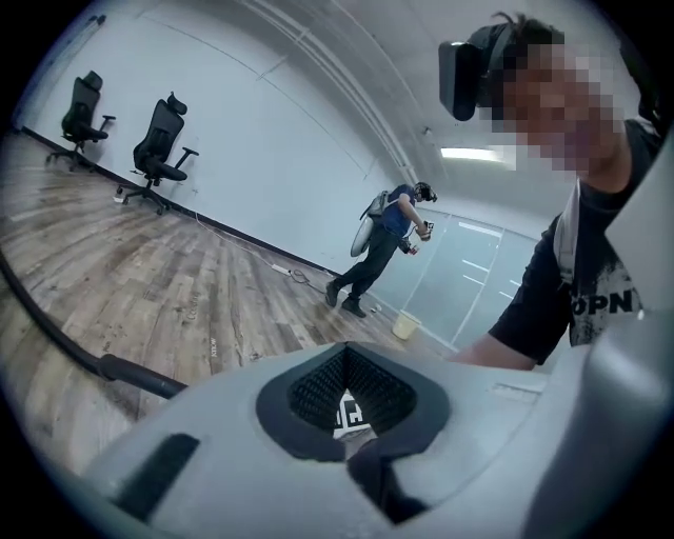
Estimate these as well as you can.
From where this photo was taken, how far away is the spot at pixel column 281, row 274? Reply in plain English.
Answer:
The spot at pixel column 281, row 274 lies at roughly 1.59 metres from the camera.
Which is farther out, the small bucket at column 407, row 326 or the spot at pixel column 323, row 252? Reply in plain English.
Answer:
When the small bucket at column 407, row 326 and the spot at pixel column 323, row 252 are compared by camera distance, the farther is the spot at pixel column 323, row 252.
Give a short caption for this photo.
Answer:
Two people wearing headsets work in a sparsely furnished room with a wood-look floor.
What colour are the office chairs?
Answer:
Black
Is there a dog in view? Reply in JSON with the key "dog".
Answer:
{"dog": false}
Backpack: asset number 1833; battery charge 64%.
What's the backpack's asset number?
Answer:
The backpack's asset number is 1833.
